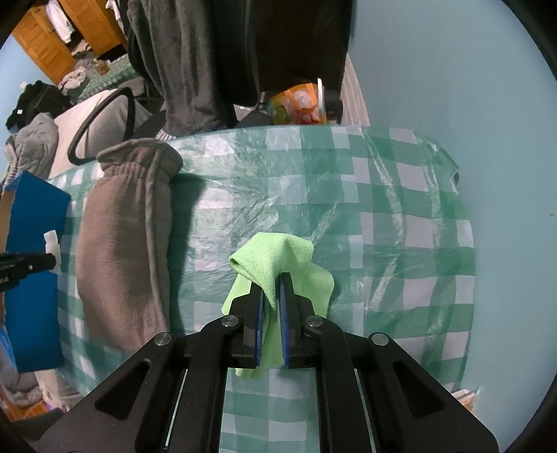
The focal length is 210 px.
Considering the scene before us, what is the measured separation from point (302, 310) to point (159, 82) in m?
0.645

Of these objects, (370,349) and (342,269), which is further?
(342,269)

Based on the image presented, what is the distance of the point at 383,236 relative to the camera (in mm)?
174

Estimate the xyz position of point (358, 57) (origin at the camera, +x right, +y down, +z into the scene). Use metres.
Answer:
(0.307, -0.579, 0.525)

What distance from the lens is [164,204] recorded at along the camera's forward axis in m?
0.178

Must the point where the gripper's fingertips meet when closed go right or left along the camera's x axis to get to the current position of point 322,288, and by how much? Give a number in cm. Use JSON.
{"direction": "right", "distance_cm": 3.8}

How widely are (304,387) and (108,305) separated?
187 mm

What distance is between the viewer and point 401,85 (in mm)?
301

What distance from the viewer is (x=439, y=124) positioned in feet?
0.698

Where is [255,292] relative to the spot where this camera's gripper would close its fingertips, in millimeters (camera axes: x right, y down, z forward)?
(-8, -5, -32)

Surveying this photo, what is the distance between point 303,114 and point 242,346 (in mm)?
753

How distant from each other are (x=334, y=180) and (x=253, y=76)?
0.833ft

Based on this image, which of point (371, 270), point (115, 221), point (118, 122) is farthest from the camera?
point (118, 122)

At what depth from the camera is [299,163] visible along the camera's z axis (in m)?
0.204

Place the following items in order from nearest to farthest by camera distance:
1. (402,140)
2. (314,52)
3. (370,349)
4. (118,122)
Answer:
(370,349)
(402,140)
(314,52)
(118,122)

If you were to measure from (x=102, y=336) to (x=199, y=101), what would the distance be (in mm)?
502

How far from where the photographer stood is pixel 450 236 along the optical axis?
0.160 metres

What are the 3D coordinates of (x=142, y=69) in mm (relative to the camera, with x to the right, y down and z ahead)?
(-366, -450, 412)

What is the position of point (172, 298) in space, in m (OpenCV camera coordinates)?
(-0.094, 0.070, 0.184)

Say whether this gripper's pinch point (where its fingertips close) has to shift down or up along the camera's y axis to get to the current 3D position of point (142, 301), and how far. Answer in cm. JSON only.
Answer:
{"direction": "down", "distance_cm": 3.1}

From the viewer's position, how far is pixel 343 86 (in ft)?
2.573

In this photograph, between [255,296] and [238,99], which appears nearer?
[255,296]

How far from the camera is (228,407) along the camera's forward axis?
149mm

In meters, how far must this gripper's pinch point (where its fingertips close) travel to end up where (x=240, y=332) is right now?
0.057

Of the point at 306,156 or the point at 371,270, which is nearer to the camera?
the point at 371,270

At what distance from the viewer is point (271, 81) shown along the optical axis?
0.850 meters

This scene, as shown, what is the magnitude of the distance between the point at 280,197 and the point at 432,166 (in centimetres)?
17.6
